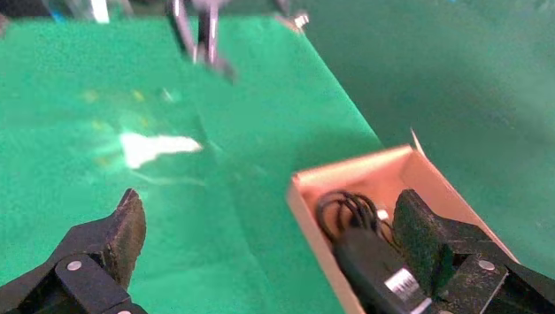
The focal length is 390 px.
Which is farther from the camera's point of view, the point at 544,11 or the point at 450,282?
the point at 544,11

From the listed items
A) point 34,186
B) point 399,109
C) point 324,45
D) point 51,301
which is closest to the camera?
point 51,301

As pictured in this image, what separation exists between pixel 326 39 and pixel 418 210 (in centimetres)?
235.5

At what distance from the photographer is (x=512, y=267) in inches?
4.07

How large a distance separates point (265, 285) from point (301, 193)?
0.121 metres

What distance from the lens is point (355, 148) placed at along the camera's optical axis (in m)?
0.593

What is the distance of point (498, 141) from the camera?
6.568ft

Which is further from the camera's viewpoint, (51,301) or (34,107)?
(34,107)

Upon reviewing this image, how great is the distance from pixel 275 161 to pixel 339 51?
1895 mm

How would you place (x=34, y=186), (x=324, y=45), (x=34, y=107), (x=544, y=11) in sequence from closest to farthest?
1. (x=34, y=186)
2. (x=34, y=107)
3. (x=324, y=45)
4. (x=544, y=11)

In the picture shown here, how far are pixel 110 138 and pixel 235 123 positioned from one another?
180 millimetres

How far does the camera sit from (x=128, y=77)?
24.13 inches

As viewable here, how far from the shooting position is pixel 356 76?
7.084 feet

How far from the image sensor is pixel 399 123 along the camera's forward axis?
76.63 inches

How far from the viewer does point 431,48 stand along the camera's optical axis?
8.295 feet

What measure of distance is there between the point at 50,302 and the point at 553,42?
355.1cm

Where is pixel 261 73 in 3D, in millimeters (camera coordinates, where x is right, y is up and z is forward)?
(-30, 145, 686)

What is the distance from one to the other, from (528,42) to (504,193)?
1626 millimetres

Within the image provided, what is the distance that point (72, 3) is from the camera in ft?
6.728

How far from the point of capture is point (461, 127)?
2022 mm

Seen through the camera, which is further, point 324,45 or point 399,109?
point 324,45

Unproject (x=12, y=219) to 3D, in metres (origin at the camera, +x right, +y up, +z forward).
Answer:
(-0.297, -0.070, 0.403)

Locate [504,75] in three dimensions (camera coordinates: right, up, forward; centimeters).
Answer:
(135.6, 48.7, 247.0)
